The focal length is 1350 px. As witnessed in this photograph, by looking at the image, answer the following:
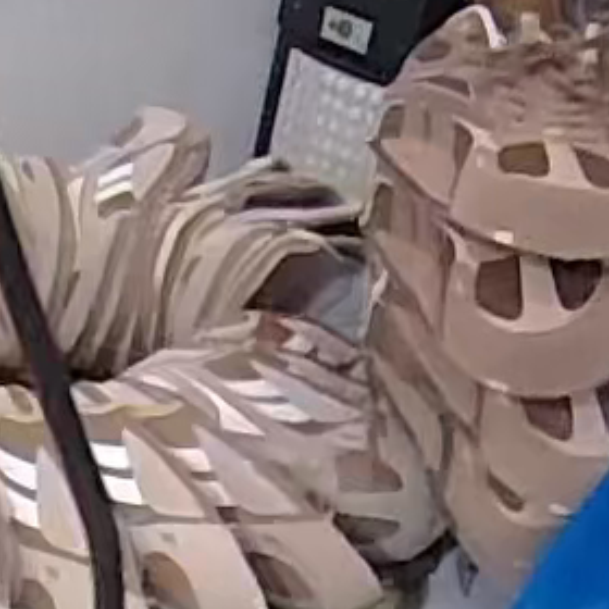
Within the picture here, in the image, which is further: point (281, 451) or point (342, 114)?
point (342, 114)

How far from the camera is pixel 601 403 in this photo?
0.76 m

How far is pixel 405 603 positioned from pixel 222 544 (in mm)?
218

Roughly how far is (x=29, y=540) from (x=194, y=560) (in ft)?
0.32

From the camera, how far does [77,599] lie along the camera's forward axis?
2.459 ft

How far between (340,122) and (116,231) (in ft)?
1.40

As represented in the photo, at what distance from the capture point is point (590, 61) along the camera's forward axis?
783mm

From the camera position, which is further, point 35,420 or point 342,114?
point 342,114

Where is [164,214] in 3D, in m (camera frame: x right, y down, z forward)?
(-0.101, -0.065, 0.968)

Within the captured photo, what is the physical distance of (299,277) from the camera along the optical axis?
1.07m

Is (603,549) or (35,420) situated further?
(35,420)

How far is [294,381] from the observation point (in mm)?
910

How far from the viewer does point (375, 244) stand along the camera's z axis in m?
0.81

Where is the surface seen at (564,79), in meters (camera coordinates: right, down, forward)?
(0.146, -0.126, 0.776)

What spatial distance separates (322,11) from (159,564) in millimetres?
691

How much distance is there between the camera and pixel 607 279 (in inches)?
28.09

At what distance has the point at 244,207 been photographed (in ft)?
3.29

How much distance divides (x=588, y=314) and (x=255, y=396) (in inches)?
9.96

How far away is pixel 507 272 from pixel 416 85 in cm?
16.3

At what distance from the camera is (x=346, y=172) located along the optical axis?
1.28 m

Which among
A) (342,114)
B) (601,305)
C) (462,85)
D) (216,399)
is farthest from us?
(342,114)

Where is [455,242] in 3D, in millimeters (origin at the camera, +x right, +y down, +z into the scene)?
(82, -34, 747)

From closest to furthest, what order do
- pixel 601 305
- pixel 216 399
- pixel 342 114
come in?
pixel 601 305, pixel 216 399, pixel 342 114
